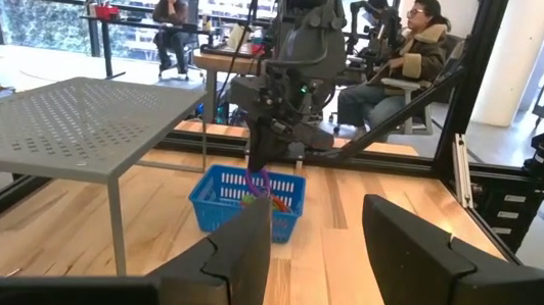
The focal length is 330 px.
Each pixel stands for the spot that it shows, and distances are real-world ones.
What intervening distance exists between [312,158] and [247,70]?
133.0cm

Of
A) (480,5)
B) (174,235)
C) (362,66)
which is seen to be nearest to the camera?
(174,235)

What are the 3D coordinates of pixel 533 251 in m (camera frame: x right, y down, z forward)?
(1.601, 0.608, 1.917)

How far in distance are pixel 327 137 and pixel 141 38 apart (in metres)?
3.987

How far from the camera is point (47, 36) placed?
407.6 cm

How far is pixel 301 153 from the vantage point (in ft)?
2.288

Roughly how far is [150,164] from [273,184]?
25.7 cm

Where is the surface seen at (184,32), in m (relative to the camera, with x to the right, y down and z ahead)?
(-0.957, -1.329, 3.694)

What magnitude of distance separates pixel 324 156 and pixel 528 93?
446.1cm

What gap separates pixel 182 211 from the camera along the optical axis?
513 mm

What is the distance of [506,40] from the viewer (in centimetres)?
345.0

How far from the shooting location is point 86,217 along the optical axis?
18.90 inches

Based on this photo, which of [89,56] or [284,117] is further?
[89,56]

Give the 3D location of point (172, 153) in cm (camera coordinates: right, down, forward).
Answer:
(-20.5, 0.2, 69.7)

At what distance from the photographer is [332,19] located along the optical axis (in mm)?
356

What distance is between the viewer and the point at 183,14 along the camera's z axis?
3.678 m

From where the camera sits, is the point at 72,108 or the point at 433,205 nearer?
the point at 72,108

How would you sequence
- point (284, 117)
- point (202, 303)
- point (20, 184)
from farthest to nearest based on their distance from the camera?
point (20, 184) > point (284, 117) > point (202, 303)

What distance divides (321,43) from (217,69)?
1654 mm

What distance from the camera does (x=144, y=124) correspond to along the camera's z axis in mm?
405

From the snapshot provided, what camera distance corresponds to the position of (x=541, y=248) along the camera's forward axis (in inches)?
76.66

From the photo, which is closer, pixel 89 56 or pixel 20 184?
pixel 20 184

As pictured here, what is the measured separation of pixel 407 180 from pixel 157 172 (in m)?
0.498
